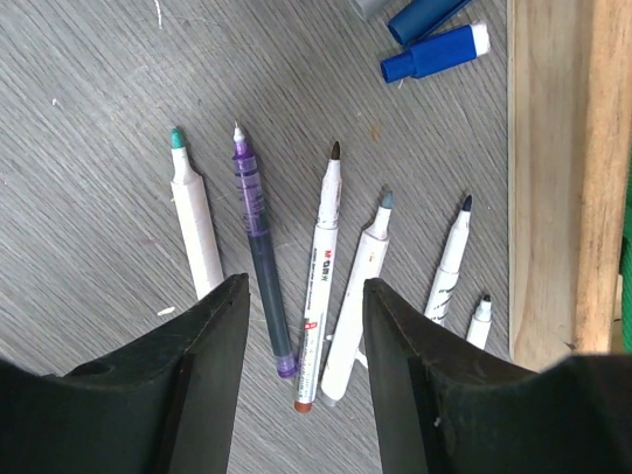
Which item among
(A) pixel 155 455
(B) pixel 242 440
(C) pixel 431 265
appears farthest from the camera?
(B) pixel 242 440

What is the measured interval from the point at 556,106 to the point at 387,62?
0.203 feet

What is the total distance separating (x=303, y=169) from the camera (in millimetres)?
192

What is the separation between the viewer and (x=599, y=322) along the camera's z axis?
174mm

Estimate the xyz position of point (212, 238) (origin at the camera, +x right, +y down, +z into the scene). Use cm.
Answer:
(-4.4, 0.1, 19.6)

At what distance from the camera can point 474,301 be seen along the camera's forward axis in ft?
0.753

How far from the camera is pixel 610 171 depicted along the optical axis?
15.1cm

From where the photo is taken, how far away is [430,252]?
21.5 cm

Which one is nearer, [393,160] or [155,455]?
[155,455]

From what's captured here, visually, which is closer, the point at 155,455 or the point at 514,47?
the point at 155,455

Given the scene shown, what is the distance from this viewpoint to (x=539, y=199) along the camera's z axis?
183mm

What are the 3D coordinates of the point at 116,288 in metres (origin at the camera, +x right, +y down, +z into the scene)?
(-0.089, 0.023, 0.203)

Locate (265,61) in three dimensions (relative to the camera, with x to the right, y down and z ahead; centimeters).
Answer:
(-1.9, -6.7, 17.4)

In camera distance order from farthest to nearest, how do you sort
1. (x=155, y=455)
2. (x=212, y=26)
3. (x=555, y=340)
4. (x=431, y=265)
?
(x=431, y=265)
(x=555, y=340)
(x=212, y=26)
(x=155, y=455)

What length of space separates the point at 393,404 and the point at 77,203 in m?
0.153

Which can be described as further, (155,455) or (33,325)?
(33,325)

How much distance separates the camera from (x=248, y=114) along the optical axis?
181 mm

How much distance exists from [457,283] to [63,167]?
0.595 feet

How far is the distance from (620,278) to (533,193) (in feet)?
0.148

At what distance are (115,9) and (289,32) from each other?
0.206 feet

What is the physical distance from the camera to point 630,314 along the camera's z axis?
0.576 ft

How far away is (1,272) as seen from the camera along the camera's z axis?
0.634ft

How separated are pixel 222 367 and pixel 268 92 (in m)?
0.113
